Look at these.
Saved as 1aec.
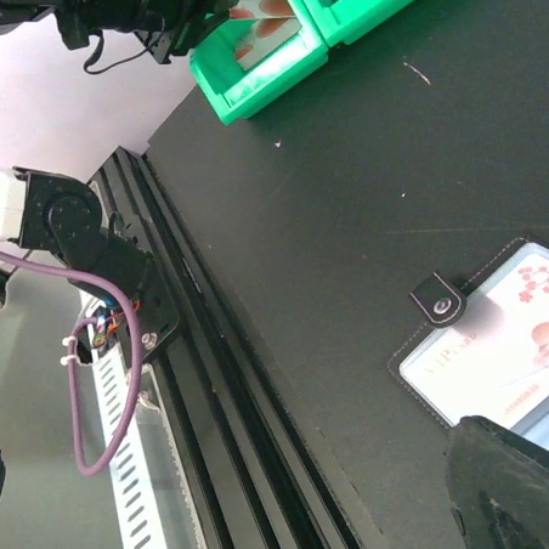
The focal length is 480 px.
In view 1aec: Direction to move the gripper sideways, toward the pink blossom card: right.
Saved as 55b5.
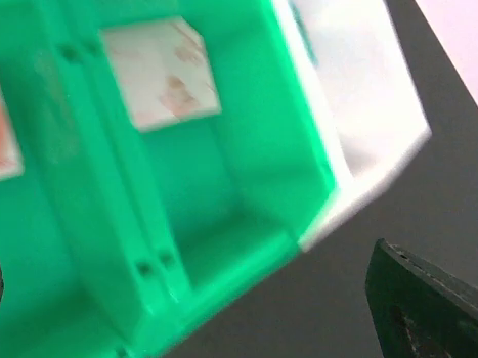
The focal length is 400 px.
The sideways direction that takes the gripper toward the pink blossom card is left.
